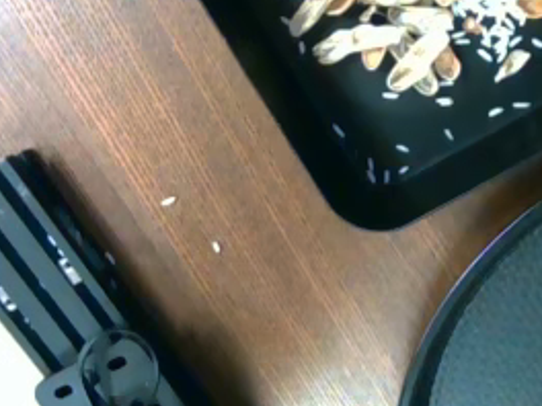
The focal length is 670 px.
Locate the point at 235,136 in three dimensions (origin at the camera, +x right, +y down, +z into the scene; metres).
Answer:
(-0.016, -0.032, 0.327)

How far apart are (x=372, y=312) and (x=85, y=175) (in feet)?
0.521

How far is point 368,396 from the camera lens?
1.150 ft

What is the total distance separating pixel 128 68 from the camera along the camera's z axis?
1.083 ft

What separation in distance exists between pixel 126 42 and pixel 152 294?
0.128 meters

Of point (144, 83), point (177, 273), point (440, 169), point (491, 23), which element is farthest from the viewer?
point (177, 273)

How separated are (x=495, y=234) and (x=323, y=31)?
0.125m

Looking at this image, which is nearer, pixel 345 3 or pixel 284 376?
pixel 345 3

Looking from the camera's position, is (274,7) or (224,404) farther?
(224,404)

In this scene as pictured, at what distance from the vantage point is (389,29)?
0.936ft

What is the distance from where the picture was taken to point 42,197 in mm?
345

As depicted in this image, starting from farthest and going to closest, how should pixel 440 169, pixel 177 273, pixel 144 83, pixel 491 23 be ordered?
pixel 177 273, pixel 144 83, pixel 440 169, pixel 491 23

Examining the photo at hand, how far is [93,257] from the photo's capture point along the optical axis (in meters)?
0.353

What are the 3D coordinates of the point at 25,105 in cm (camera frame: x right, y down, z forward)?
(-11.7, -4.7, 34.9)

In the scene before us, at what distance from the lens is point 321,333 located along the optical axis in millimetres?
346

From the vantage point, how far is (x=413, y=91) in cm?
29.6

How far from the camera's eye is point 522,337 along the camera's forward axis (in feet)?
1.036

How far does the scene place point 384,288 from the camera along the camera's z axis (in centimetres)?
33.1

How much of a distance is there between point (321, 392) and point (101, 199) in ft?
0.495

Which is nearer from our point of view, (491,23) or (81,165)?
(491,23)

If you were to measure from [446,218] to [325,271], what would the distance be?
0.219ft

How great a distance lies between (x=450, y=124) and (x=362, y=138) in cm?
4.1

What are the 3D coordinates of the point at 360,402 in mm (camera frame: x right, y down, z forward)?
(48, 107, 353)
